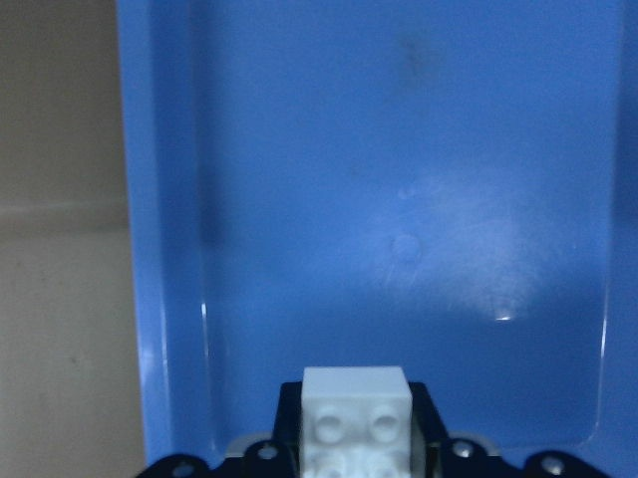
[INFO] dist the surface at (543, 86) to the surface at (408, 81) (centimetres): 6.6
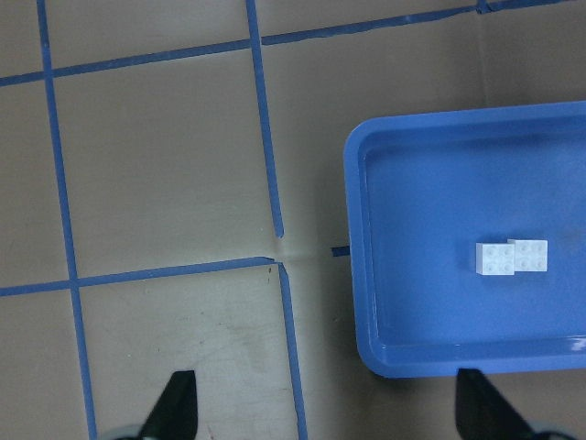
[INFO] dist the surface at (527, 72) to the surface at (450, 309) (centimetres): 26.7
